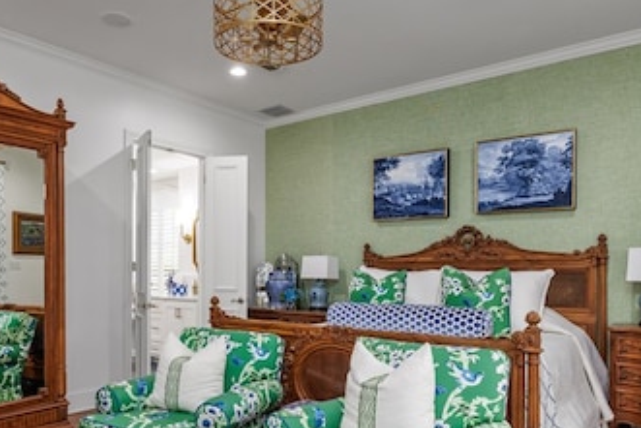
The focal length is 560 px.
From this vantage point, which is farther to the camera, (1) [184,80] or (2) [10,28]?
(1) [184,80]

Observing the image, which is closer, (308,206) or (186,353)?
(186,353)

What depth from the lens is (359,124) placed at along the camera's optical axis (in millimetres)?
5560

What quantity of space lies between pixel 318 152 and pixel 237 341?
325cm

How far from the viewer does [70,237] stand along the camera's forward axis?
424 cm

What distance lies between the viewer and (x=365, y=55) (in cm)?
445

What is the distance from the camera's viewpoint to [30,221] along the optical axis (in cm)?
355

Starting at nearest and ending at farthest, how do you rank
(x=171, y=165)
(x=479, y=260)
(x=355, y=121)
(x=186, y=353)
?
(x=186, y=353) < (x=479, y=260) < (x=355, y=121) < (x=171, y=165)

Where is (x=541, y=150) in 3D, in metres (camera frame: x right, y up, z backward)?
(1.69, 0.47, -4.50)

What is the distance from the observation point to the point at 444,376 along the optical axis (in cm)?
229

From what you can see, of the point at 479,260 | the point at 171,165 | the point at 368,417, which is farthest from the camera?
the point at 171,165

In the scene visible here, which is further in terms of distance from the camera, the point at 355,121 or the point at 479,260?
the point at 355,121

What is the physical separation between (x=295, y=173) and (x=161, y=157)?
1.73m

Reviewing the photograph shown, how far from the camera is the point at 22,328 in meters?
3.48

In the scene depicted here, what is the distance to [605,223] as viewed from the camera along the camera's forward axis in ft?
13.9

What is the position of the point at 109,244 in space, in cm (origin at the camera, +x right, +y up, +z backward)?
(-175, -26, -449)

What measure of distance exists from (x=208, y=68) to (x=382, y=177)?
1824 mm

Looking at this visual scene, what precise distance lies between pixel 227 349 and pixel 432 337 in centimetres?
102

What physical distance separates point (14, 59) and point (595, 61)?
4.23 metres

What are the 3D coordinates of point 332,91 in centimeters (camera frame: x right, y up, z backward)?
(9, 110, -531)

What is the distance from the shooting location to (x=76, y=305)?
13.8 ft

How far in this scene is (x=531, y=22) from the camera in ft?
13.0

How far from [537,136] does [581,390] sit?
6.58ft
